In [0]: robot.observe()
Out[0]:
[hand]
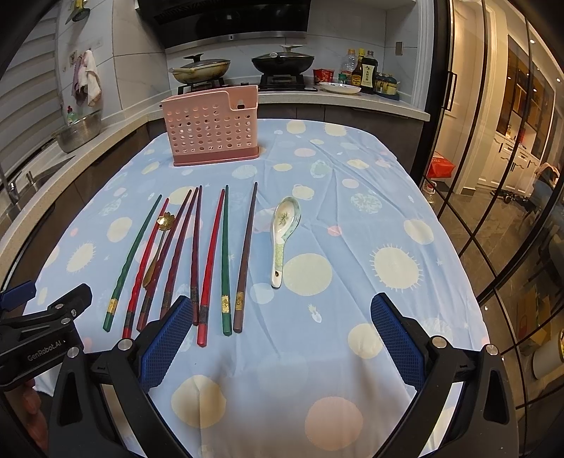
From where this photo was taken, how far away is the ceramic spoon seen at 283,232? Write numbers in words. ten inches
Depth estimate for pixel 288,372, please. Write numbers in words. six inches
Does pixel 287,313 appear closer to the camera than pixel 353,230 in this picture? yep
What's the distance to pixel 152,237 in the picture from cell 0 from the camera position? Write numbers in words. ten inches
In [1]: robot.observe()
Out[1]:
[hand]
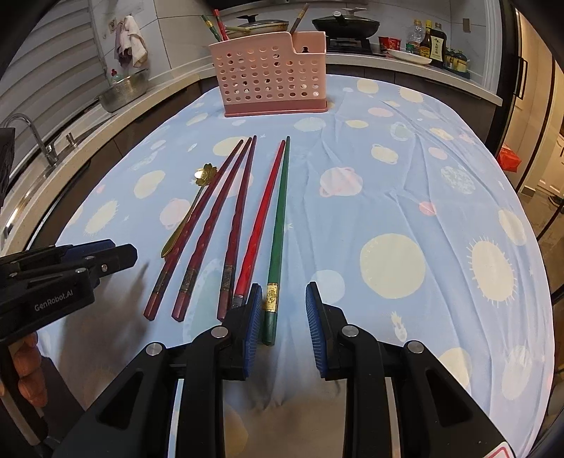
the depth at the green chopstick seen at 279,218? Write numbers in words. seven inches
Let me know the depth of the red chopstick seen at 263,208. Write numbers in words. seven inches
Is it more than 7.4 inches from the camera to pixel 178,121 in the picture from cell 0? yep
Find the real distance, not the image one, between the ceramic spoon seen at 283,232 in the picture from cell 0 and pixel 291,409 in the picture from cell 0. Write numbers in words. eight inches
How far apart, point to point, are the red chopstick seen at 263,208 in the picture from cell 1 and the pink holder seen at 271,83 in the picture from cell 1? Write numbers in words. nine inches
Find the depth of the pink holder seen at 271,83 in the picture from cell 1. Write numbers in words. eleven inches
